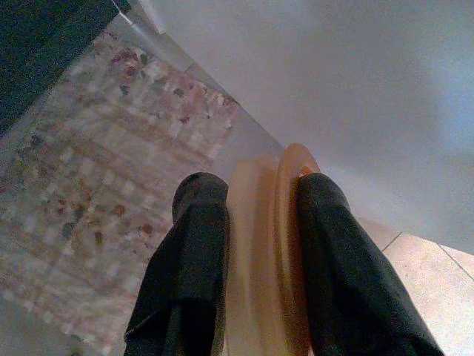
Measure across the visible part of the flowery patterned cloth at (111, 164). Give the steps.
Physical size ≈ 63.7 cm
Edge pixels: (32, 310), (166, 64)
Apparent size = √((166 - 32)² + (310 - 64)²) = 280 px
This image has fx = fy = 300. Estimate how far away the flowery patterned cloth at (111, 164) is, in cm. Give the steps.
Distance from the camera = focal length · physical size / apparent size = 300 · 63.7 / 280 = 68.2 cm
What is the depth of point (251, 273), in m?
0.07
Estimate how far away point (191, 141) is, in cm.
67.1
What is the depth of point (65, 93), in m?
0.68
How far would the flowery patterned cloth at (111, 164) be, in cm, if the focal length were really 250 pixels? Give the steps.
Distance from the camera = focal length · physical size / apparent size = 250 · 63.7 / 280 = 56.9 cm
